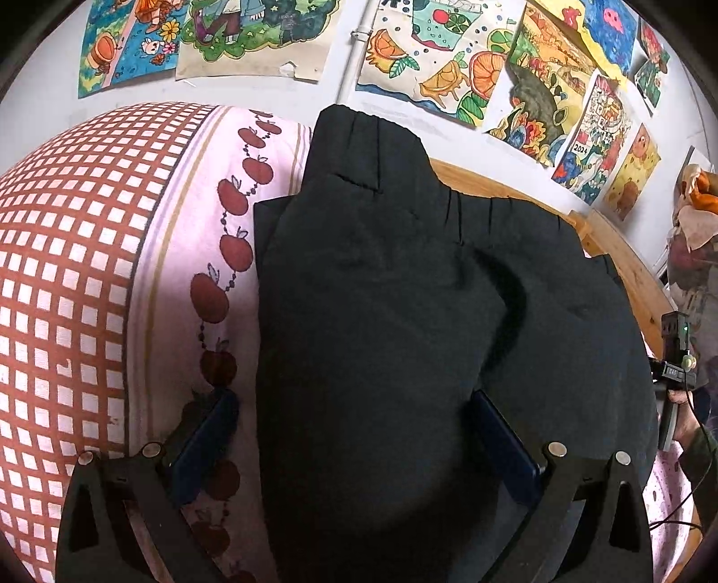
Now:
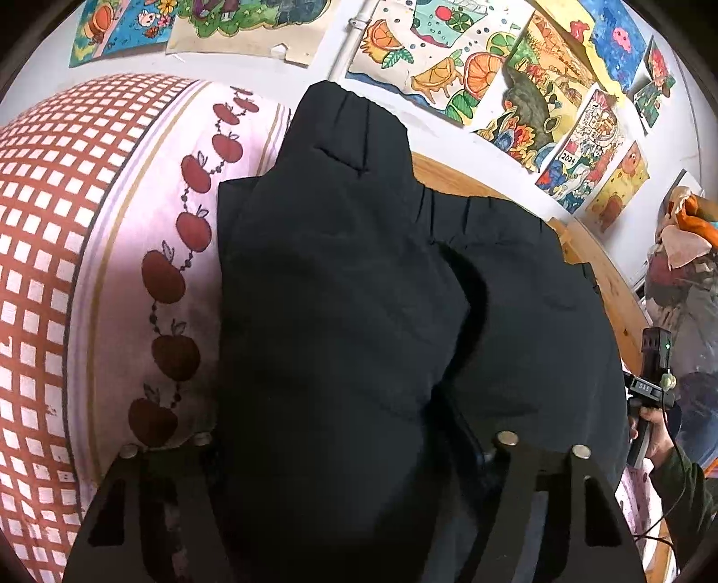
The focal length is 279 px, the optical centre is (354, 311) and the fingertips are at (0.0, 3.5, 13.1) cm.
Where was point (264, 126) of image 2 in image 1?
[288, 147]
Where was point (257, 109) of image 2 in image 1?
[280, 130]
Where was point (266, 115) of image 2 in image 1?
[289, 136]
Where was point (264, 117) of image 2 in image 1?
[287, 138]
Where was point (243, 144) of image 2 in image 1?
[273, 166]
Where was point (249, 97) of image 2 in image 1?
[269, 119]
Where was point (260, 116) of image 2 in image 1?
[284, 138]
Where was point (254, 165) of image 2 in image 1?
[285, 185]
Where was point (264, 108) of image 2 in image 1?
[286, 129]
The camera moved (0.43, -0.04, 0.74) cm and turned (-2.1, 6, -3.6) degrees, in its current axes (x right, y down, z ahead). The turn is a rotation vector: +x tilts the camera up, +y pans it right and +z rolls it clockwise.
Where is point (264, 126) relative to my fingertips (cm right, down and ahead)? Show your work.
In image 1: (288, 147)
Lens distortion: too large to triangulate
Estimated depth ≈ 12.7 cm
Right of the camera ≈ -5.2 cm
Down from the camera ≈ -10.6 cm
Offset = (right, down, depth) - fingertips = (-5.2, -10.6, 12.7) - (0.0, 3.5, 13.1) = (-5.2, -14.1, -0.4) cm
Would the fingertips close on that exact spot? no
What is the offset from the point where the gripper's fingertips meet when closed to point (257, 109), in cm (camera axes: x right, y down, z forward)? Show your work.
In image 1: (280, 130)
Lens distortion: too large to triangulate
Estimated depth ≈ 12.8 cm
Right of the camera ≈ -5.9 cm
Down from the camera ≈ -12.3 cm
Offset = (right, down, depth) - fingertips = (-5.9, -12.3, 12.8) - (0.0, 3.5, 13.1) = (-5.9, -15.8, -0.3) cm
Would the fingertips close on that exact spot? no
